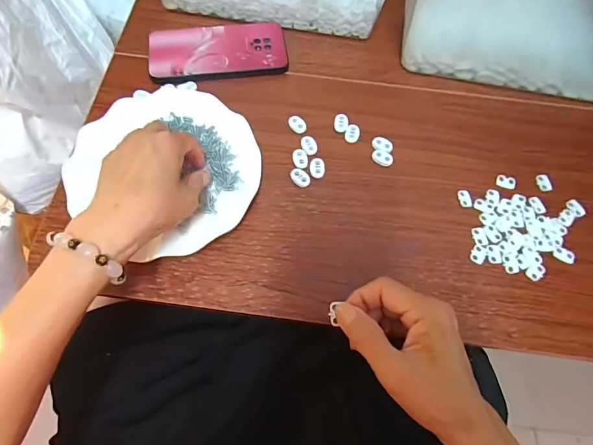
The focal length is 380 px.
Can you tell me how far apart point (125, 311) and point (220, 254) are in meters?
0.16

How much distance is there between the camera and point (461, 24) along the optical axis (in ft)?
1.47

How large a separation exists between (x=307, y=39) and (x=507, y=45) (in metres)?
0.23

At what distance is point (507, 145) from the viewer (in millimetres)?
432

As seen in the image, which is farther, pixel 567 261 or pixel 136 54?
pixel 136 54

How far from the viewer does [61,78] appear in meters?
0.62

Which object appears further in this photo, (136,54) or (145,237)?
(136,54)

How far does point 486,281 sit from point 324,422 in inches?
9.45

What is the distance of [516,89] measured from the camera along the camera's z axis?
1.532ft

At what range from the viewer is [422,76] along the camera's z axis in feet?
1.51

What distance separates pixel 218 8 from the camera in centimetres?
46.5

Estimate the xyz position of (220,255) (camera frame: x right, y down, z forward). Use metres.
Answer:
(-0.074, 0.032, 0.365)

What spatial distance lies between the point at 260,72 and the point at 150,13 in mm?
173

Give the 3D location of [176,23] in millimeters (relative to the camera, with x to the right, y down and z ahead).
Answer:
(-154, -255, 466)

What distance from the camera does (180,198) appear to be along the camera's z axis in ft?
0.99

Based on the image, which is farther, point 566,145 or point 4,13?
point 4,13

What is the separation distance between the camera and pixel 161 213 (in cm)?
28.6

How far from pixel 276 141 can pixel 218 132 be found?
0.06m

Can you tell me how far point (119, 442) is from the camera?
37.8 cm

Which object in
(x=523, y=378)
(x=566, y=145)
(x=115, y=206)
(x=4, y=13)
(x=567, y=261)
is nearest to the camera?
(x=115, y=206)

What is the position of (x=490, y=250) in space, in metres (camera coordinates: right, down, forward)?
(0.188, 0.026, 0.381)

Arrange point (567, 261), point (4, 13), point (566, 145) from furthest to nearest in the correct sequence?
point (4, 13)
point (566, 145)
point (567, 261)
